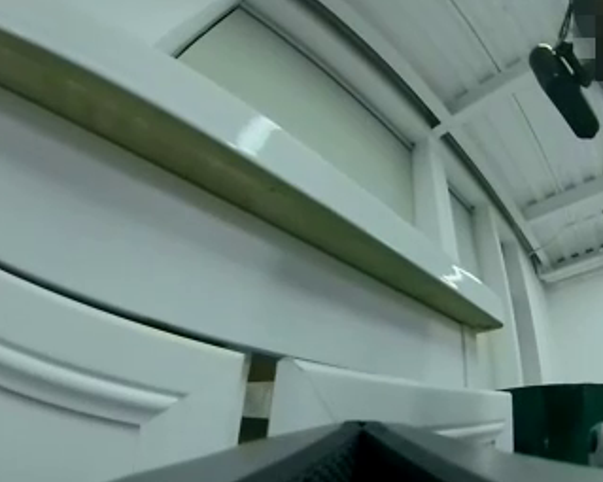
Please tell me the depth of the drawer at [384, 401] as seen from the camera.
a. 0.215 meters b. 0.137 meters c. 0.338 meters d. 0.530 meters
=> b
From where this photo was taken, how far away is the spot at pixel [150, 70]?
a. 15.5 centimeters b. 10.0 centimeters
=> a
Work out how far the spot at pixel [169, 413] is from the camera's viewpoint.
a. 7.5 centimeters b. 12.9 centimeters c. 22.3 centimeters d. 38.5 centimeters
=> b
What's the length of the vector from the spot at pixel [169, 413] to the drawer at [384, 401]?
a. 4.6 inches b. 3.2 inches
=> a
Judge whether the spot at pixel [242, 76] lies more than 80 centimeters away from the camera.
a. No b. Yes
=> b
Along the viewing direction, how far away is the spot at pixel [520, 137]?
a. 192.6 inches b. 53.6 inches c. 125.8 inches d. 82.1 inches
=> d
